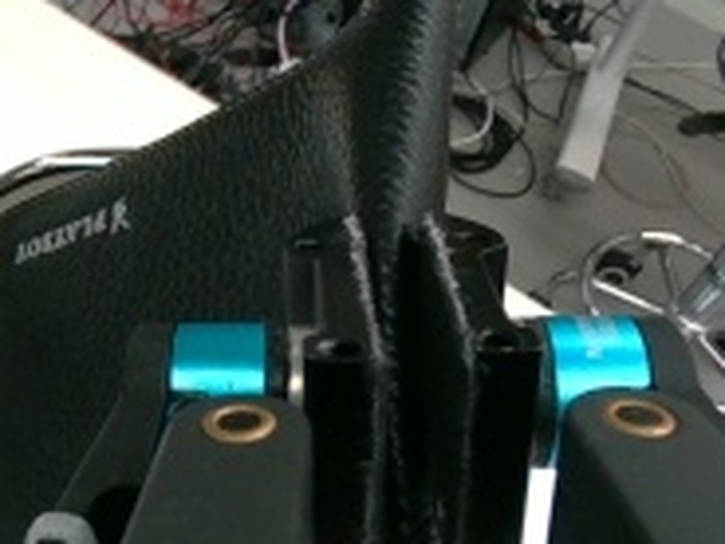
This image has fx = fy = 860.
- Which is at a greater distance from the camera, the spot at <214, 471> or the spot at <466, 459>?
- The spot at <466, 459>
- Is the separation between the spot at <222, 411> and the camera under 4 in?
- Yes
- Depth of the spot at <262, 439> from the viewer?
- 2.9 in
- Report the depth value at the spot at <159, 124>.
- 14.0 in
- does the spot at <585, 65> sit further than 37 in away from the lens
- Yes
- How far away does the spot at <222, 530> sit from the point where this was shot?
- 2.4 in
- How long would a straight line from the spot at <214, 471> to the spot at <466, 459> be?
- 1.3 in
